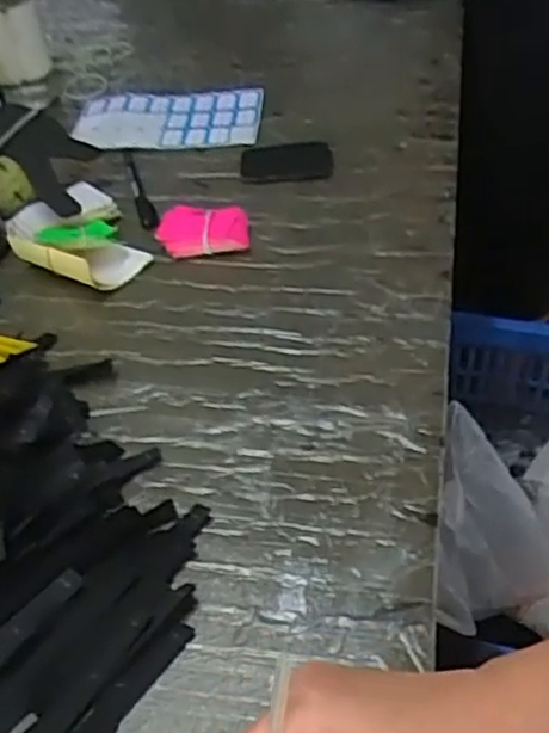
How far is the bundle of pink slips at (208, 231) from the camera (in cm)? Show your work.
Edge pixels: (155, 233), (249, 228)
Actual span ≈ 8.2 cm
Apparent span = sqrt((249 - 155)^2 + (233 - 228)^2) = 94 px
Focal length ≈ 820 px
Distance = focal length * actual span / apparent span = 820 * 8.2 / 94 = 71.5 cm
